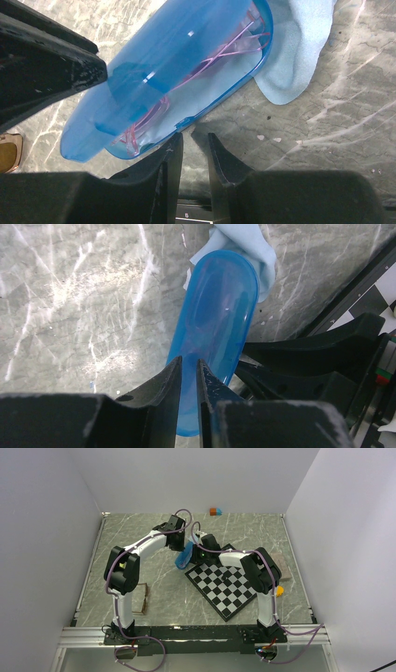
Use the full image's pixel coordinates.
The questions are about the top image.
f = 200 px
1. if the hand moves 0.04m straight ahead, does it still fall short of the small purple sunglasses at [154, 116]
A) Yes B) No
B
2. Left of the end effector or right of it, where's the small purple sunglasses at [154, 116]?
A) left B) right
A
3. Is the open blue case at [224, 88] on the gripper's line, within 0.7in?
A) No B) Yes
A
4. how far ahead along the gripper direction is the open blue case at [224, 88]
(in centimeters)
1.9cm
